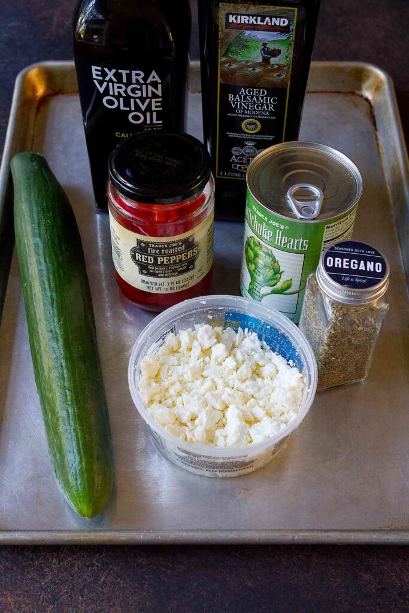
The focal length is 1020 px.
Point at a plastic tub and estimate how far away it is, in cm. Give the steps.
Position in the image: (235, 319)
Endpoints: (209, 476), (236, 297)
Size in pixels = √((236 - 209)² + (476 - 297)²) = 181 px
Physical size ≈ 12.0 cm
Distance = focal length × physical size / size in pixels = 1020 × 12.0 / 181 = 67.6 cm
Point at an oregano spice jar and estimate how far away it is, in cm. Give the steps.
Position in the image: (344, 310)
Endpoints: (333, 385), (354, 242)
Size in pixels = √((354 - 333)² + (385 - 242)²) = 145 px
Physical size ≈ 9.2 cm
Distance = focal length × physical size / size in pixels = 1020 × 9.2 / 145 = 64.7 cm
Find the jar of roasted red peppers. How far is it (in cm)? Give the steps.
Position in the image: (161, 218)
Endpoints: (158, 131), (163, 308)
Size in pixels = √((163 - 158)² + (308 - 131)²) = 177 px
Physical size ≈ 11.8 cm
Distance = focal length × physical size / size in pixels = 1020 × 11.8 / 177 = 68.0 cm
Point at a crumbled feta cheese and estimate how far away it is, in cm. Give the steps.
Position in the image: (220, 387)
Endpoints: (141, 376), (300, 398)
Size in pixels = √((300 - 141)² + (398 - 376)²) = 161 px
Physical size ≈ 10.4 cm
Distance = focal length × physical size / size in pixels = 1020 × 10.4 / 161 = 65.9 cm
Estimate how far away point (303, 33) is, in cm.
67.4
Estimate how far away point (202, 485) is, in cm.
65.4
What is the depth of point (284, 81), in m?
0.700
